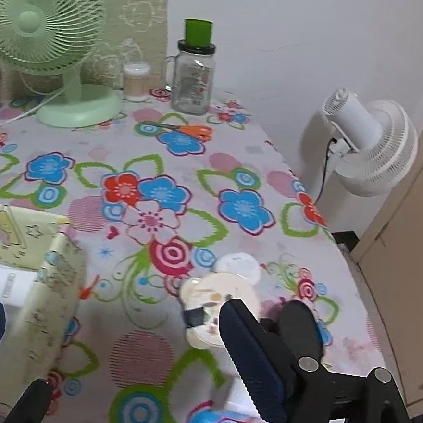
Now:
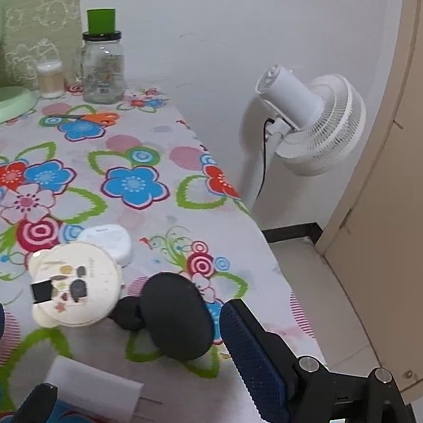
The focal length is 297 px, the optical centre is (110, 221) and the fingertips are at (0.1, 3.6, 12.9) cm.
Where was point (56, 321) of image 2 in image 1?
[208, 343]
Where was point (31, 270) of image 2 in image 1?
[183, 297]
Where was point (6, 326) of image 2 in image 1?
[158, 348]
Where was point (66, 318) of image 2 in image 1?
[217, 341]
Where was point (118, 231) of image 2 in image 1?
[249, 260]
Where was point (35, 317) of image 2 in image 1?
[188, 341]
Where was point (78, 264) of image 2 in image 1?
[225, 292]
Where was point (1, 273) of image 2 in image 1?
[142, 296]
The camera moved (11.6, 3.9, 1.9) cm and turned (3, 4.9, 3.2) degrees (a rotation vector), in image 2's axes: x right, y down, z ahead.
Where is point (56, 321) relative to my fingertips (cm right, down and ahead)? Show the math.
Same point in image 1: (208, 343)
Lens distortion: too large to triangulate
Depth ~ 22.1 cm
Right of the camera ~ -4.3 cm
Down from the camera ~ 7.8 cm
Offset = (right, down, depth) - fingertips = (-4.3, 7.8, 22.1) - (0.1, 3.6, 12.9) = (-4.4, 4.2, 9.2) cm
Between the fingers? no
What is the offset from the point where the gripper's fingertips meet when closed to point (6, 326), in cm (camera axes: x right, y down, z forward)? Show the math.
Same point in image 1: (158, 348)
Lens distortion: too large to triangulate
Depth ~ 22.6 cm
Right of the camera ~ -8.7 cm
Down from the camera ~ 8.7 cm
Offset = (right, down, depth) - fingertips = (-8.7, 8.7, 22.6) - (0.1, 3.6, 12.9) = (-8.8, 5.1, 9.7) cm
Between the fingers? no
